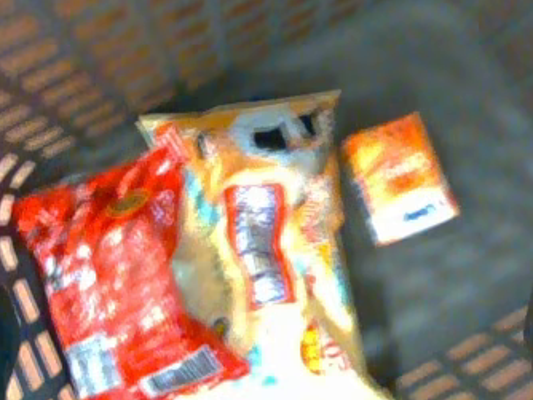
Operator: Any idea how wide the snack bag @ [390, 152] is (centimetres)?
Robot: Somewhere near 5.5 centimetres.
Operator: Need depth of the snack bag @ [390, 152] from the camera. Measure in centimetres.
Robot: That's 34.2 centimetres.
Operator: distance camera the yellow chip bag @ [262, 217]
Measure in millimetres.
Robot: Approximately 318 millimetres.
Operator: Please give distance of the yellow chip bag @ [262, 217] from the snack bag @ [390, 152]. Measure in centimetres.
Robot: Close to 9.5 centimetres.
